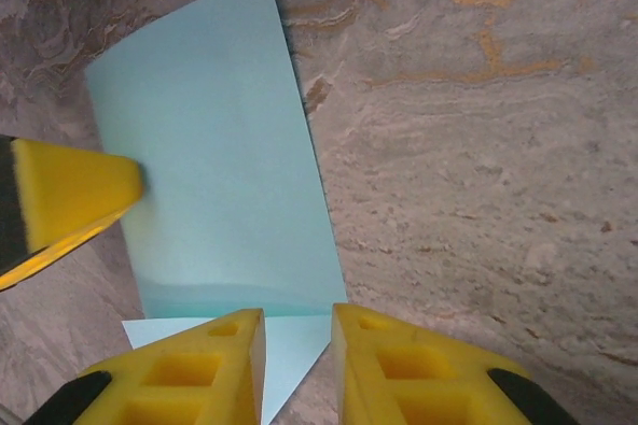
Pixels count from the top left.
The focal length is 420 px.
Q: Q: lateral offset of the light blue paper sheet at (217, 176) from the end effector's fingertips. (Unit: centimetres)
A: It comes to 2.7 centimetres left.
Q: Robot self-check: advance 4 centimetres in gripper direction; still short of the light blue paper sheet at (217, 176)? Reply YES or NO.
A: YES
